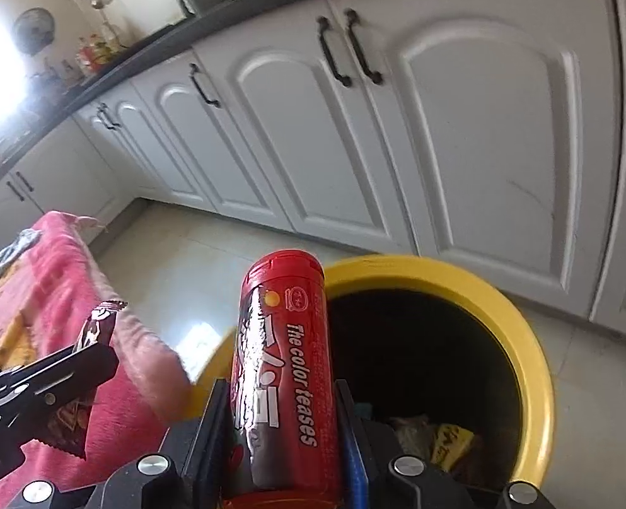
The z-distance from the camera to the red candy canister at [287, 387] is 99 mm.
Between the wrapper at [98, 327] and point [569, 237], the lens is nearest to the wrapper at [98, 327].
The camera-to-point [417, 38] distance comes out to 458 mm.
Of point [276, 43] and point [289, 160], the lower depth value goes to point [276, 43].
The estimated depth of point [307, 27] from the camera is 549 mm.
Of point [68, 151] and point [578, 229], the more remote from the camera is point [68, 151].
